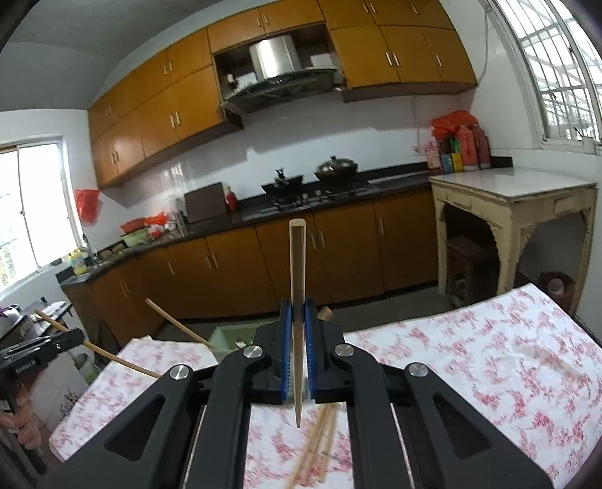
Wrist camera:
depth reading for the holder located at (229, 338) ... 37 centimeters.
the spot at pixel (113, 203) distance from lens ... 201 centimeters.
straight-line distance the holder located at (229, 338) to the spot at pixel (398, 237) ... 132 centimeters.
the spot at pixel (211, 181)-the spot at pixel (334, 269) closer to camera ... The spot at pixel (334, 269).
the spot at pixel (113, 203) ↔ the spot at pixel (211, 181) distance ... 125 centimeters.
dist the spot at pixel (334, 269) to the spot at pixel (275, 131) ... 123 centimeters.
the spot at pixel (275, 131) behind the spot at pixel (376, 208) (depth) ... 44 centimeters.
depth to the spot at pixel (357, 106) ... 171 centimeters.
